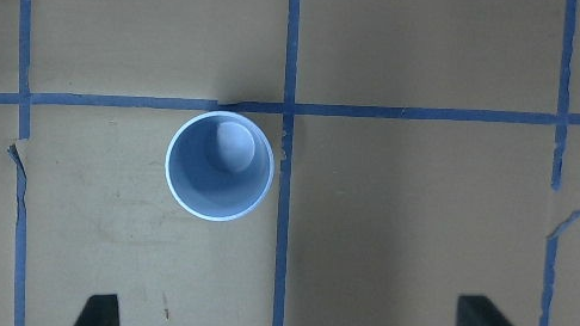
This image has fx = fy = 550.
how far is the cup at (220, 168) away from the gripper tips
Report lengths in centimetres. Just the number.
34.3
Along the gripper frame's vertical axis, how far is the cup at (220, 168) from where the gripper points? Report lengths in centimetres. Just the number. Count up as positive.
-3.5
